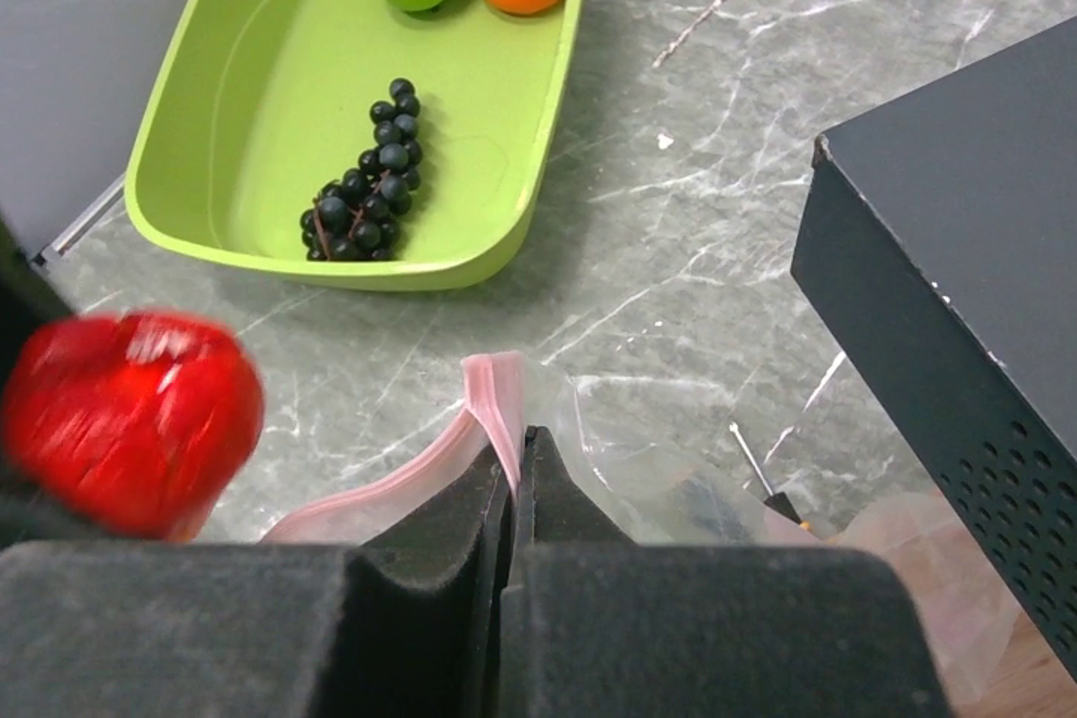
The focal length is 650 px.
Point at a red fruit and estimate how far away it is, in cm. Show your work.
Pixel: (133, 395)
Endpoints: (21, 355), (241, 465)
Size in the image = sqrt((241 - 21)^2 + (465 - 355)^2) = 246 px
Actual size ≈ 6.0 cm
Distance from the camera = focal length * actual size / size in the image = 650 * 6.0 / 246 = 15.9 cm
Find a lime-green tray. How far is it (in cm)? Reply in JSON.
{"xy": [278, 66], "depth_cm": 52.4}
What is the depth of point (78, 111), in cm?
51.0
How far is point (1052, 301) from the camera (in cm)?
9.2
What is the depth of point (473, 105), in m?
0.48
